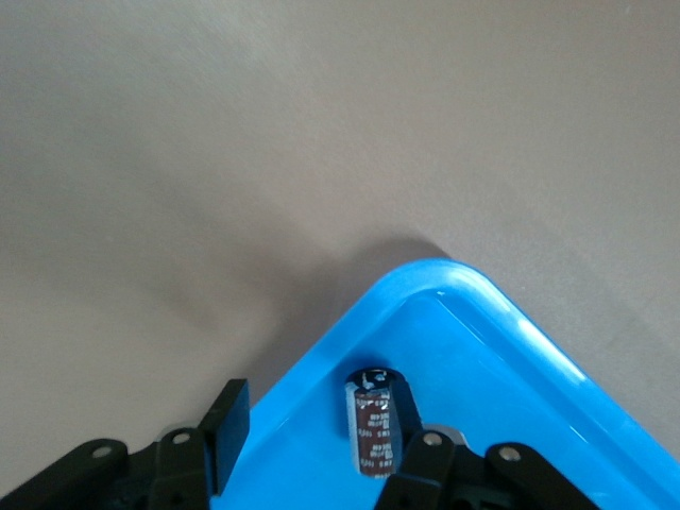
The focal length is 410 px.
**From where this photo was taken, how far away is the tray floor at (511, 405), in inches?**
8.7 inches

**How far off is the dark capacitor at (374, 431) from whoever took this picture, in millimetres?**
194 millimetres

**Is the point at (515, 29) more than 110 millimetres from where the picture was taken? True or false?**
true

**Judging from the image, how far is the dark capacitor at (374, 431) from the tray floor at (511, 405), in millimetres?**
81 millimetres

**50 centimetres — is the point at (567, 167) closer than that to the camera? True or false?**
true

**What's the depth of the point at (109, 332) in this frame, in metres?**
0.219 metres

